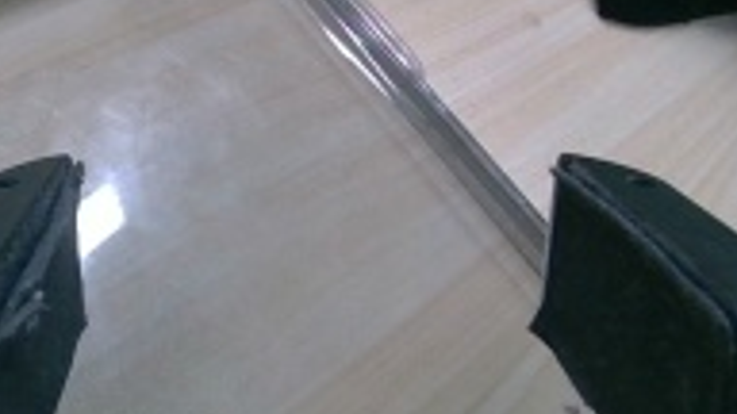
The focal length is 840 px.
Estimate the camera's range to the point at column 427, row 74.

roughly 9 in

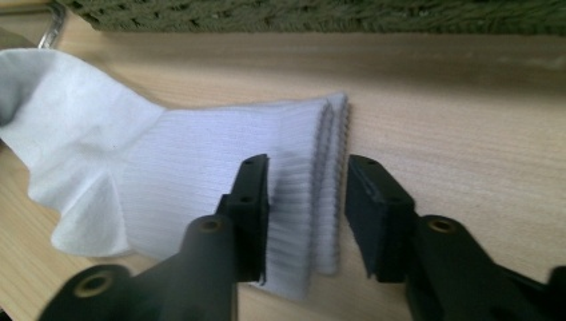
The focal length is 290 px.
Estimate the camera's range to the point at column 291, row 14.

roughly 5 in

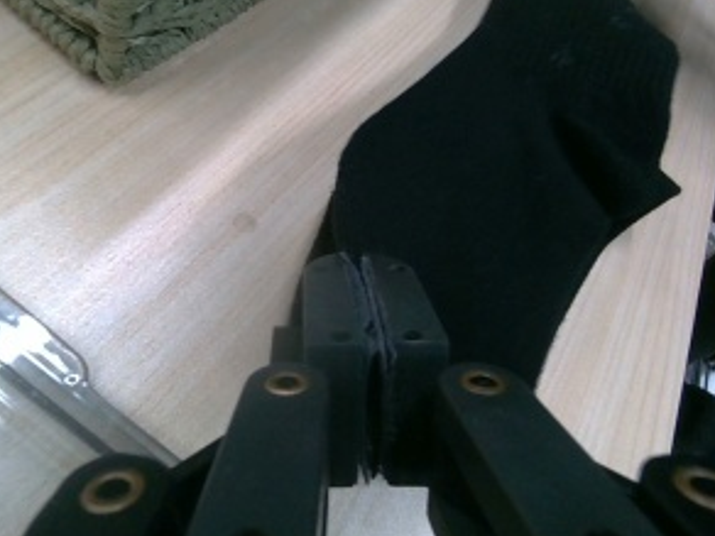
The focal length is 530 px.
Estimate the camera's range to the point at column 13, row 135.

roughly 5 in

